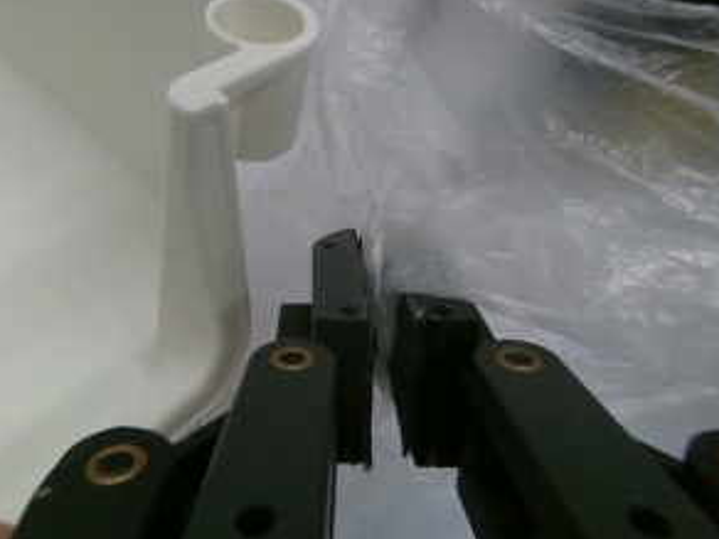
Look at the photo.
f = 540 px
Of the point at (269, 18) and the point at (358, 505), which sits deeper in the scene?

point at (358, 505)

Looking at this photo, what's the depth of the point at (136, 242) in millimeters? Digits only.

150

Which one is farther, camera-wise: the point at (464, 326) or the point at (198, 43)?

point at (198, 43)

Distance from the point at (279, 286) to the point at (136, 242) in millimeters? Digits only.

43

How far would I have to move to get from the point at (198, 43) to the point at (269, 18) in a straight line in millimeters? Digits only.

25

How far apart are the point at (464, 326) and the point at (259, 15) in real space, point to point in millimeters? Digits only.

63

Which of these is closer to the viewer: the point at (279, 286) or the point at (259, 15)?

point at (259, 15)

